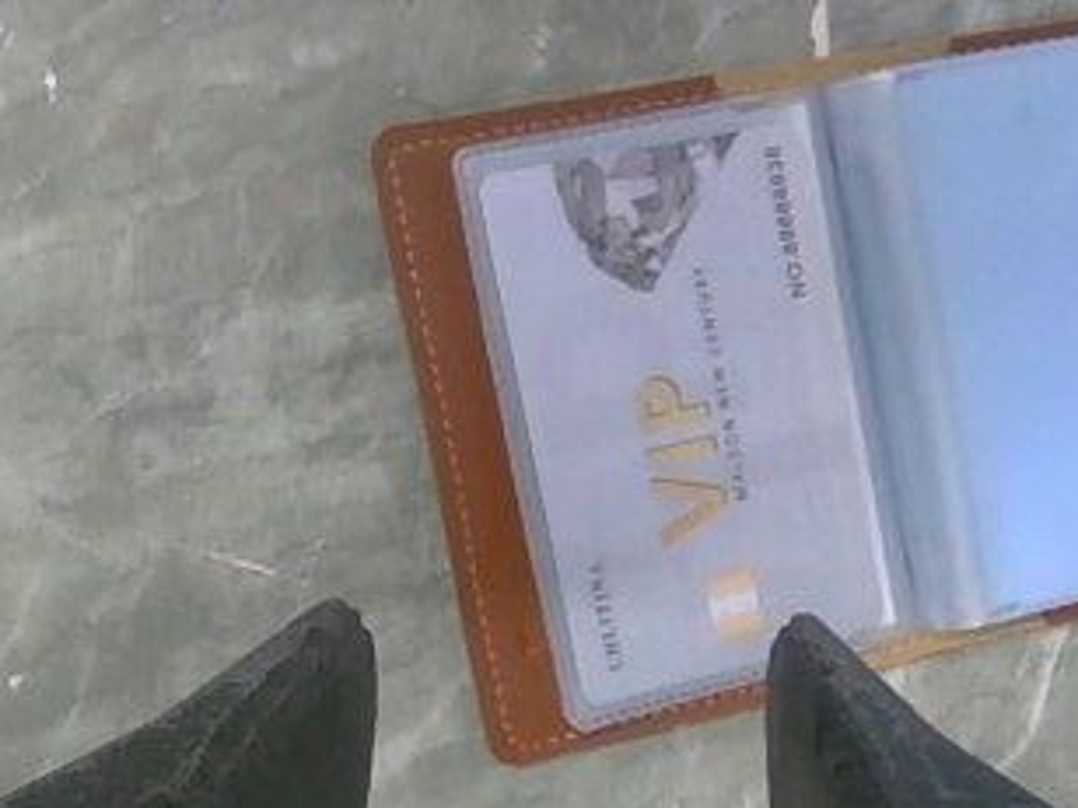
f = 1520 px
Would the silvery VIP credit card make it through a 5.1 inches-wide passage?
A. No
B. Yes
B. Yes

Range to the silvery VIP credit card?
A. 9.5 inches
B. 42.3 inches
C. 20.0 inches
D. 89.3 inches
A. 9.5 inches

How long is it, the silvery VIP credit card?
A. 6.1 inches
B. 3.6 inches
B. 3.6 inches

